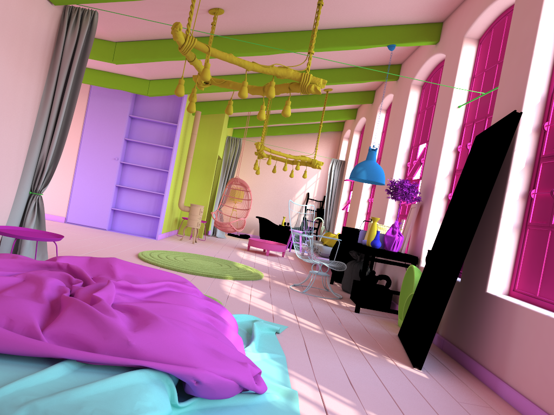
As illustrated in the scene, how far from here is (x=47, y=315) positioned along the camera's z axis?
2339 mm

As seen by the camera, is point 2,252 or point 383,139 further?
point 383,139

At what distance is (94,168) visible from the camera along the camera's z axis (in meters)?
9.47

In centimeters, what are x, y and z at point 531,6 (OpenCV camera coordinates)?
(229, -186, 433)

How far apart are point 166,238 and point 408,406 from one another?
791 centimetres

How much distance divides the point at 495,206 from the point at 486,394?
64.1 inches

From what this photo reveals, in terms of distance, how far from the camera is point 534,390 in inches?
128

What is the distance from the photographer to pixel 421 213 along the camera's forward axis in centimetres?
620

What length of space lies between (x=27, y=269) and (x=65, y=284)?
0.32m

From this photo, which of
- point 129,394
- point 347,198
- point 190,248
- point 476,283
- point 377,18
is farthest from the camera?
point 347,198

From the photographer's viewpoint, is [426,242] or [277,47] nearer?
[426,242]

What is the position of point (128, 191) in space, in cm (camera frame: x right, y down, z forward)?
(-302, -44, 976)

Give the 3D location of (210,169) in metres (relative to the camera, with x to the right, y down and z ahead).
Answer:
(-1.62, -1.07, 11.75)

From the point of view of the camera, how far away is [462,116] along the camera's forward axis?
5921 mm

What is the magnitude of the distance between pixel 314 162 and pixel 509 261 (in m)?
6.53

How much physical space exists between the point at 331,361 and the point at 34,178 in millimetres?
3556

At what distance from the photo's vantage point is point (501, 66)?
5191mm

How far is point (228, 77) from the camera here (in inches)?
345

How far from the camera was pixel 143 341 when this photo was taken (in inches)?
87.1

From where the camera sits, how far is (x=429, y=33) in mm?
6826

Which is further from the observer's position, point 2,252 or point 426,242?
point 426,242

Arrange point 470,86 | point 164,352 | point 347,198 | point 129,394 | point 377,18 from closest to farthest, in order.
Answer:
point 129,394, point 164,352, point 470,86, point 377,18, point 347,198

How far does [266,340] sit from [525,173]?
104 inches
